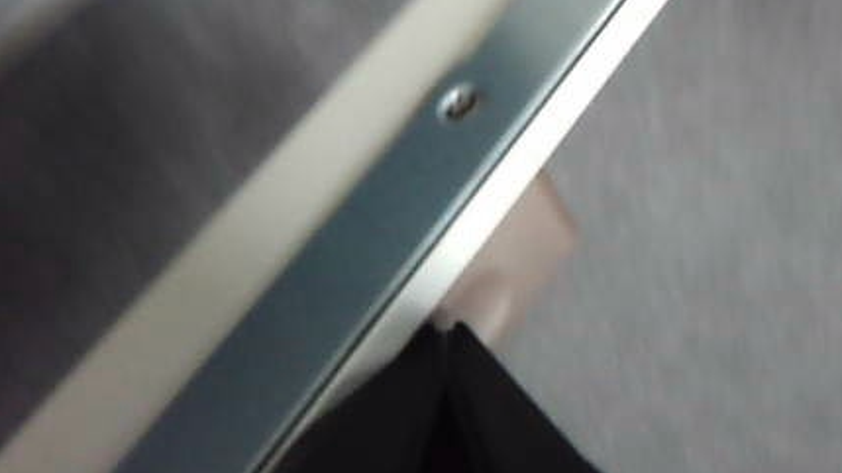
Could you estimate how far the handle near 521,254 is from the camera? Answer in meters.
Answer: around 0.13 metres
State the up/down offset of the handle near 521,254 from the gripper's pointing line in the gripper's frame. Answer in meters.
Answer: 0.01 metres up
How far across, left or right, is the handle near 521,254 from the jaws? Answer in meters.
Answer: 0.01 metres to the right
